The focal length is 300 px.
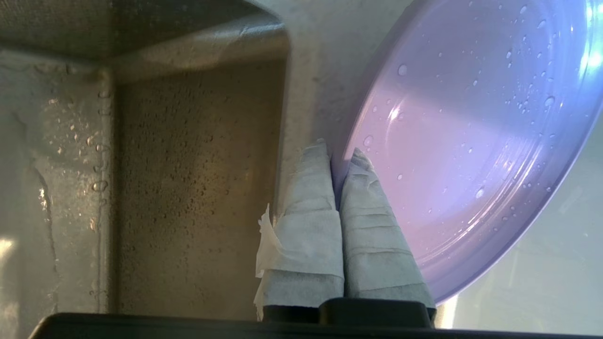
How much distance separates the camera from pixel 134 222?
276 mm

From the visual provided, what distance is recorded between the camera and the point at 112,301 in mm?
310

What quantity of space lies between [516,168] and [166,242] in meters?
0.27

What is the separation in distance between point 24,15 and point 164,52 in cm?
7.8

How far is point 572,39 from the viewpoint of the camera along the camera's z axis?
172mm

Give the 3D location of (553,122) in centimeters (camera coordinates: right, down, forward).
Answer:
(16.9, -3.3, 20.0)

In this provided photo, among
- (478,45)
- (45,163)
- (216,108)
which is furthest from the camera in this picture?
(45,163)

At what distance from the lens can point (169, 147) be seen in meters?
0.23

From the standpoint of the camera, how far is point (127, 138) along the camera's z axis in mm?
276

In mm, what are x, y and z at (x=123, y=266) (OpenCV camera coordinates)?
(-177, 94, 296)

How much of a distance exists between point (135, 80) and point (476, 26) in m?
0.26

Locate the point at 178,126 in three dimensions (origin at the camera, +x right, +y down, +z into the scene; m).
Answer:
(-0.092, -0.033, 0.225)

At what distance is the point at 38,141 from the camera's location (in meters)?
0.26

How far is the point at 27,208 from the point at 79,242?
52 mm

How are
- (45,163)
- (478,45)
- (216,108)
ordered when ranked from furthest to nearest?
1. (45,163)
2. (216,108)
3. (478,45)

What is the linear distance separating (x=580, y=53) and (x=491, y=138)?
69 millimetres

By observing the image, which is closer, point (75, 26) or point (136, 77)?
point (75, 26)

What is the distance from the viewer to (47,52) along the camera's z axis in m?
0.24

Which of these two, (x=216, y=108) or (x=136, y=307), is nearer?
(x=216, y=108)

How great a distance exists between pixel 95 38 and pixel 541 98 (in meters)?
0.30

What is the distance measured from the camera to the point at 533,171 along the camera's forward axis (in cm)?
21.1

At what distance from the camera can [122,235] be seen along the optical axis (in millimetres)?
292
